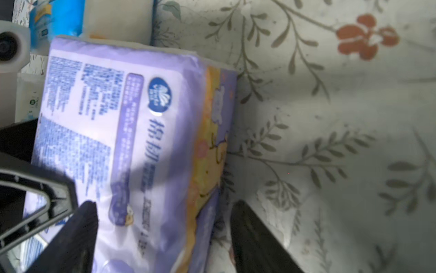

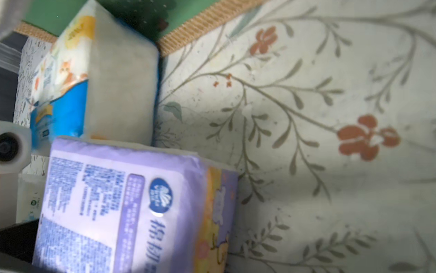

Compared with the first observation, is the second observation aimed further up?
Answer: Yes
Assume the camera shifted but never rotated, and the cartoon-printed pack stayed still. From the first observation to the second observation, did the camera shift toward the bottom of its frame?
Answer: No
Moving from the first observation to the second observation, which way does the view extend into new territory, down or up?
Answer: Up
